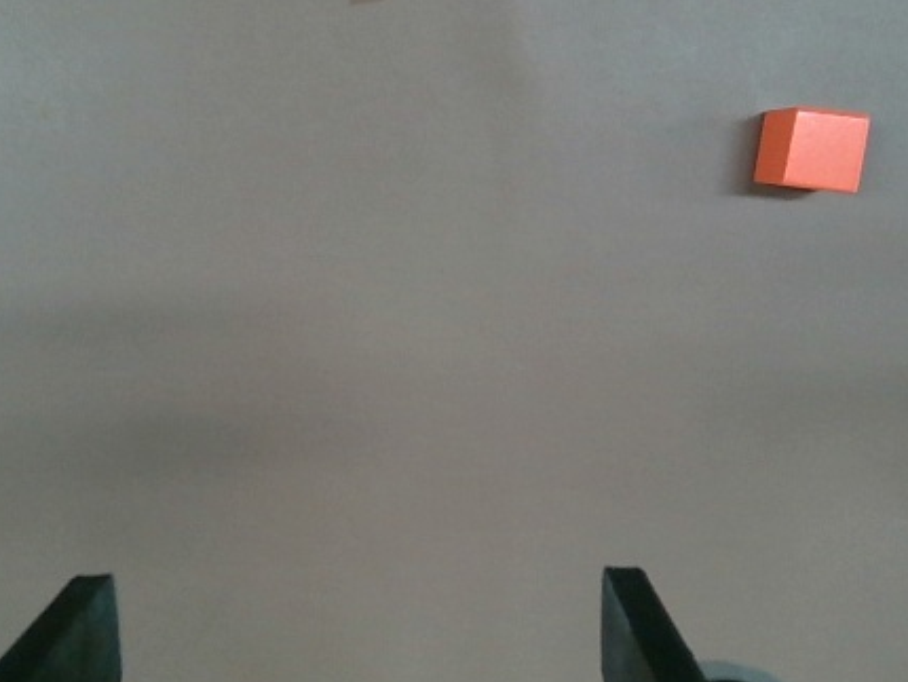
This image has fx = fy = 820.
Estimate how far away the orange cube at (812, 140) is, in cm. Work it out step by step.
Actual size ~ 5.1 cm
Endpoints: (807, 189), (817, 107)
Size in the image = sqrt((817 - 807)**2 + (189 - 107)**2) = 83 px
Distance = focal length * actual size / size in the image = 820 * 5.1 / 83 = 50.4 cm
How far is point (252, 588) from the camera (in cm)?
60.8
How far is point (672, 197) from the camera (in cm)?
56.5
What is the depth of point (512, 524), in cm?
60.0
